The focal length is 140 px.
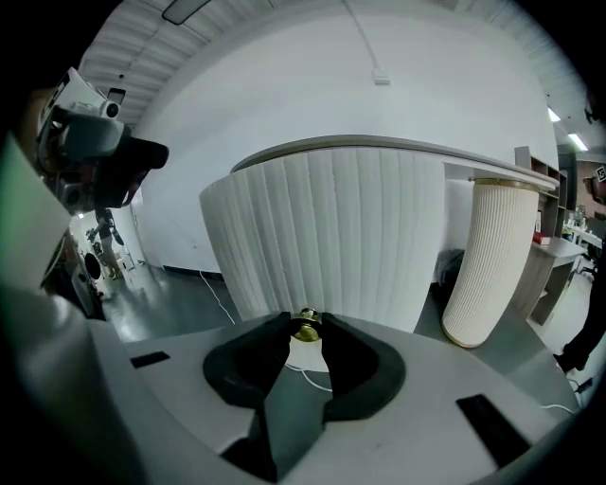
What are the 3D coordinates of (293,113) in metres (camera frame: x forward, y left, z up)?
(0.786, 0.069, 0.867)

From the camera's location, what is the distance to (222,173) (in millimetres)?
1120

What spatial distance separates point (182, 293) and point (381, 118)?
268.9 cm

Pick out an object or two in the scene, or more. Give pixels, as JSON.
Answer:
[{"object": "small brass knob", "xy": [306, 326]}]

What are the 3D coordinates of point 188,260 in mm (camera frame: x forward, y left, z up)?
(1779, 1691, -308)

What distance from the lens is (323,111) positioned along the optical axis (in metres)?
0.728

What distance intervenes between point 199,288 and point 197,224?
831 millimetres

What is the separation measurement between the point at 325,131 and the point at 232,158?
78.2cm

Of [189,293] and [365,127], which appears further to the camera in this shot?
[189,293]

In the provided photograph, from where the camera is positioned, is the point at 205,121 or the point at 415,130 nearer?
the point at 415,130

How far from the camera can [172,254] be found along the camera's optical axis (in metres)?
1.939

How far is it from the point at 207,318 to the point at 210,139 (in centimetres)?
171.0

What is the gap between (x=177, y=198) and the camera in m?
1.452

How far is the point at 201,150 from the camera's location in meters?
1.113

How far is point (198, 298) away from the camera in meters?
1.398

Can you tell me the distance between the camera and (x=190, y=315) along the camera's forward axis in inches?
46.21

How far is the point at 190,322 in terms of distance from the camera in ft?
3.600

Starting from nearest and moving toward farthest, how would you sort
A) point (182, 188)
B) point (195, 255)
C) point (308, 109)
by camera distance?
point (308, 109) < point (182, 188) < point (195, 255)
